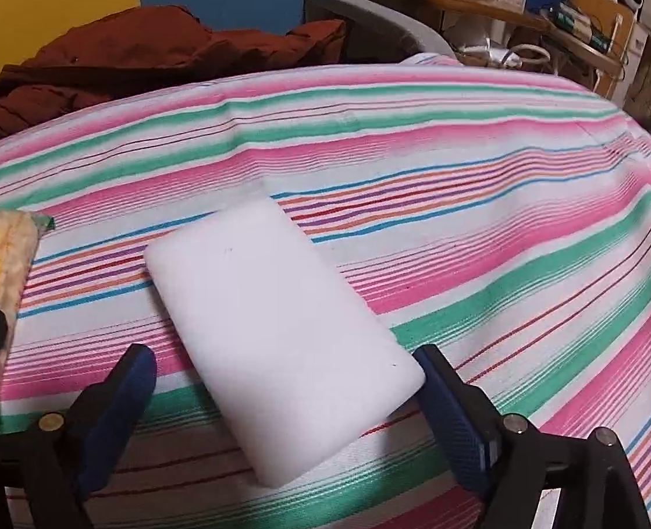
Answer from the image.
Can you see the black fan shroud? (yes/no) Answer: No.
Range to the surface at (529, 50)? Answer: Around 67.6 centimeters.
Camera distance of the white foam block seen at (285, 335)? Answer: Around 10.4 centimeters.
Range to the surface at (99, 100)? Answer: Around 28.9 centimeters.
